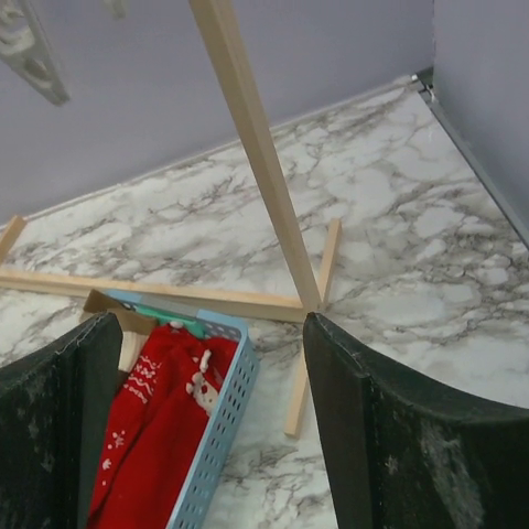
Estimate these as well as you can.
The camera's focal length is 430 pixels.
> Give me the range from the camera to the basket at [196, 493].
15.5 inches.
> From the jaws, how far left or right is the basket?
0.8 inches left.
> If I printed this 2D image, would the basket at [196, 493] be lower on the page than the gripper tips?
Yes.
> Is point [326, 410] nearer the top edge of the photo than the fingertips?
No.
